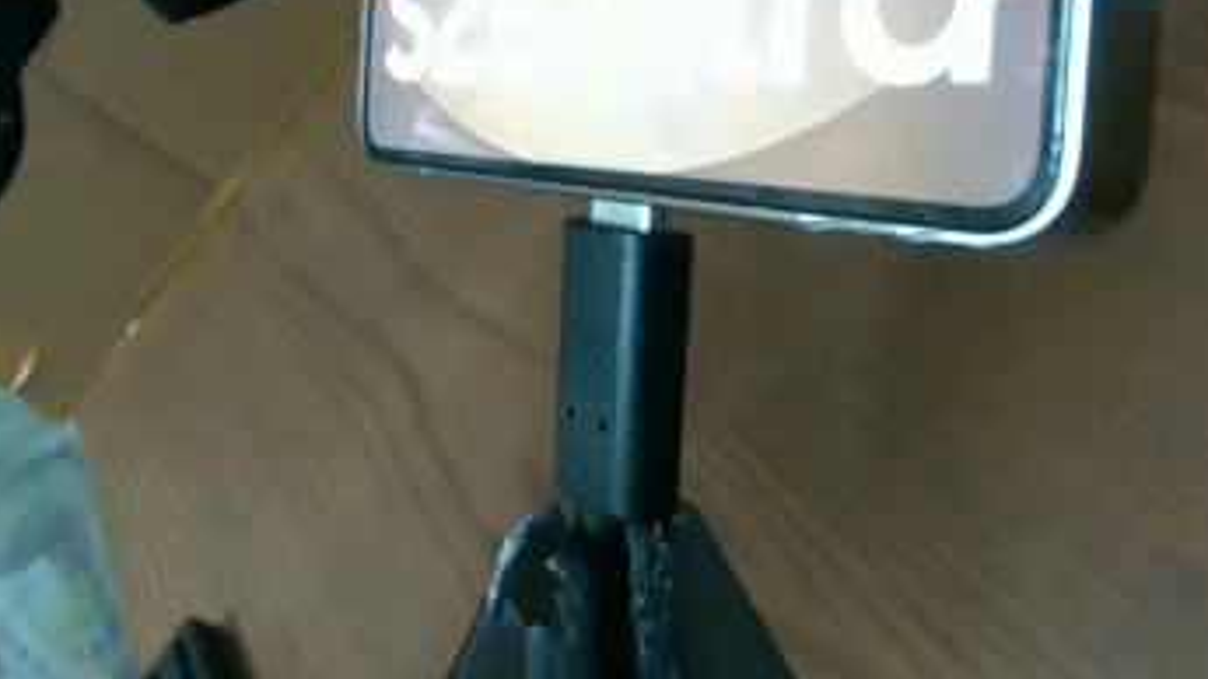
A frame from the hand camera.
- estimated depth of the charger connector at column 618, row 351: 8.7 centimeters.
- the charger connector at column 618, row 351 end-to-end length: 2.4 centimeters.
